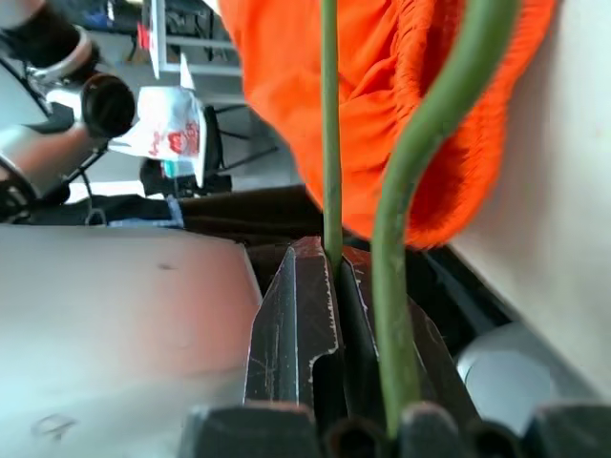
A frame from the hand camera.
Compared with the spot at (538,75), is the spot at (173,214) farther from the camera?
yes
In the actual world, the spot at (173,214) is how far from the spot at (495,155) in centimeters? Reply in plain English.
About 74.0 cm, straight-line.
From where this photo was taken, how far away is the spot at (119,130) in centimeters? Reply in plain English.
Somewhere near 39.2 cm.
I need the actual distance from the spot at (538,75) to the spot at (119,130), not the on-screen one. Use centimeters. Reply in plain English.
Looks like 39.0 cm.
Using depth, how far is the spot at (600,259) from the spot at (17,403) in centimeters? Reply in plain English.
25.6 cm
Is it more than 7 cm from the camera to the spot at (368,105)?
yes
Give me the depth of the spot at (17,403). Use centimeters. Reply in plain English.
19.1 cm from the camera.
